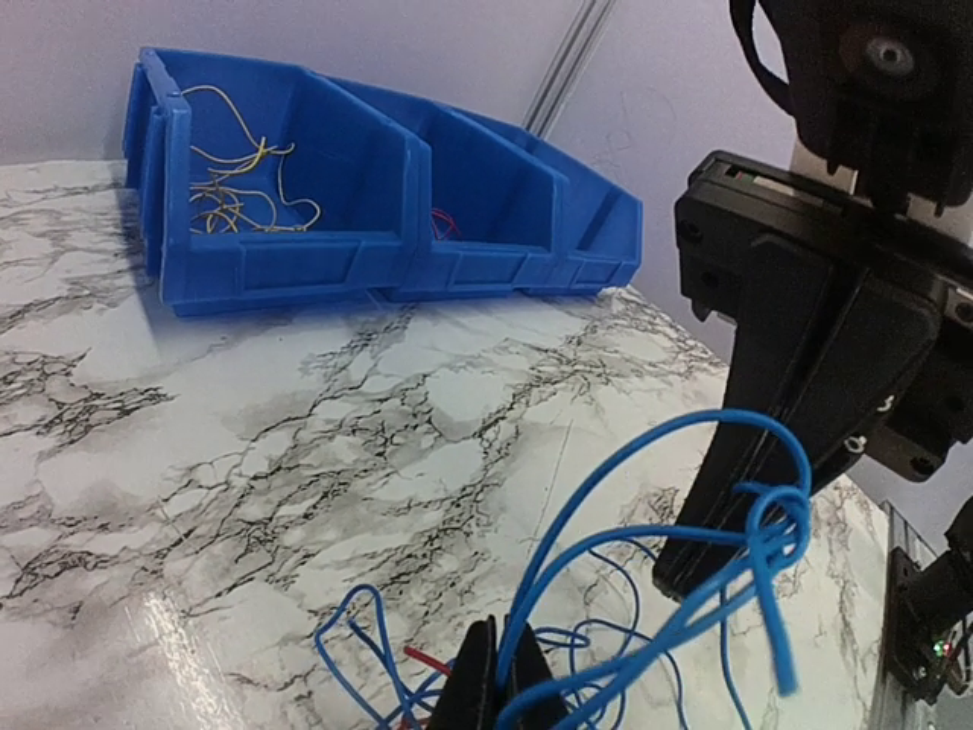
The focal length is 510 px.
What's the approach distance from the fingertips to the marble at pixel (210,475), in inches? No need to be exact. 4 inches
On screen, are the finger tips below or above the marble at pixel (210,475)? below
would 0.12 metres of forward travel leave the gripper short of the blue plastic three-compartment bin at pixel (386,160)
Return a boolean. true
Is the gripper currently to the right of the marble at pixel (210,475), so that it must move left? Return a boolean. true
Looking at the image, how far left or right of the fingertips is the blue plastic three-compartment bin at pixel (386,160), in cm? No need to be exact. left 7 centimetres
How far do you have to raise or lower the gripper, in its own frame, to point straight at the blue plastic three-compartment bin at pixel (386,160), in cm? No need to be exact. up 9 centimetres
